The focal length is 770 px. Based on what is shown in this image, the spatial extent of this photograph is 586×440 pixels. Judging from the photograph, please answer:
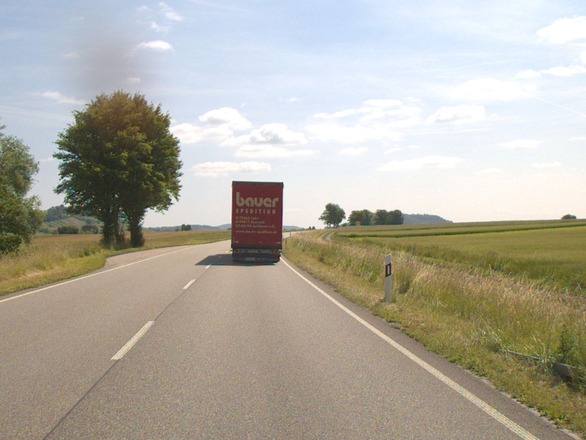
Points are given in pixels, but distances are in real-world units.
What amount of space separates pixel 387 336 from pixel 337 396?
4.63 meters

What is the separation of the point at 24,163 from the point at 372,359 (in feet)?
225

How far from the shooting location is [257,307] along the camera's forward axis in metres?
16.1

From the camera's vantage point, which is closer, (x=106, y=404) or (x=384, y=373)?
(x=106, y=404)

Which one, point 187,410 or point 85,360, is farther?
point 85,360

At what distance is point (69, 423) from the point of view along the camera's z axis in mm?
6042

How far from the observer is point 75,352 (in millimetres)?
9884

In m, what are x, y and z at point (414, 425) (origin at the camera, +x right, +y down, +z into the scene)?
(1.00, 1.61, 6.39)

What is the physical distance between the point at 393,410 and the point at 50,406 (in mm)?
3050

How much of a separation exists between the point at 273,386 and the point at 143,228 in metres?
65.8

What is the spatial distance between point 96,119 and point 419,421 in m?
60.2

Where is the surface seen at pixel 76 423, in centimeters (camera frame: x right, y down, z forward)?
(-175, 157, 612)

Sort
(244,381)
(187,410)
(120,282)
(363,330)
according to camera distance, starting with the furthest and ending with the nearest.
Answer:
(120,282) → (363,330) → (244,381) → (187,410)

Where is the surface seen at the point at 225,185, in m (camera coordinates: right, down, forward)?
(-3.26, -1.58, 37.26)

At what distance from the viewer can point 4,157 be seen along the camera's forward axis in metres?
70.0

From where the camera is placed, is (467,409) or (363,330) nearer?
(467,409)

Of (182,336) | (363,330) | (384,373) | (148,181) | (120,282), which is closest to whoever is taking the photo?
(384,373)

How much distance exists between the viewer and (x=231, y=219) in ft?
121

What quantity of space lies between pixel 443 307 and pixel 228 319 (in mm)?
6241

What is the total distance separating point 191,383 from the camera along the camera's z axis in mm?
7959

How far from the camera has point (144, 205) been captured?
69.6 meters

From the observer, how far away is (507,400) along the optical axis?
7.36 m

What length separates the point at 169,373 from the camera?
8293 mm
